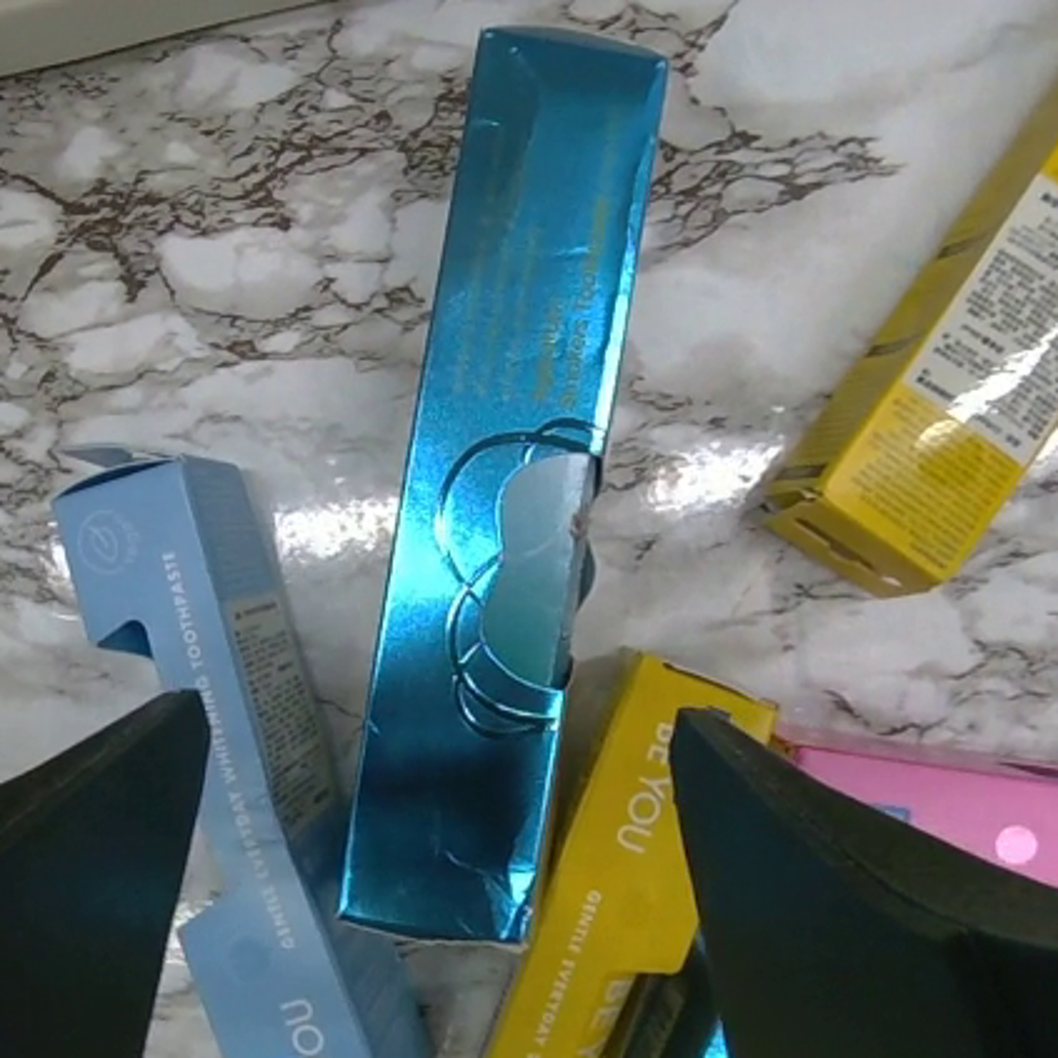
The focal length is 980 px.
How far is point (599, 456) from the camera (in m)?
0.20
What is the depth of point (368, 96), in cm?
24.4
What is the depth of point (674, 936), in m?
0.21
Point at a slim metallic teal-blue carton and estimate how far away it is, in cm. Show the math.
Position in the image: (561, 123)
Endpoints: (405, 470), (588, 500)
Apparent size = sqrt((588 - 405)^2 + (500 - 470)^2) = 185 px
True size: about 3.7 cm
Depth = focal length * true size / apparent size = 980 * 3.7 / 185 = 19.6 cm
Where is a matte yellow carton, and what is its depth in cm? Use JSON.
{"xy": [941, 418], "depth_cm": 21.2}
